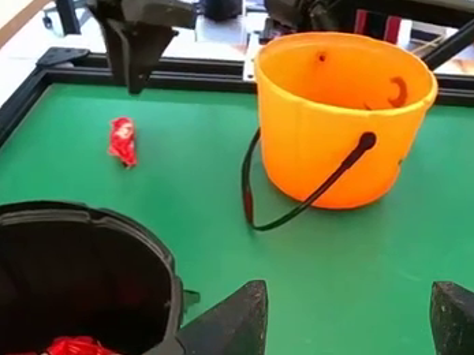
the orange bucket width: 15.7 cm
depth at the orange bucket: 36.4 cm
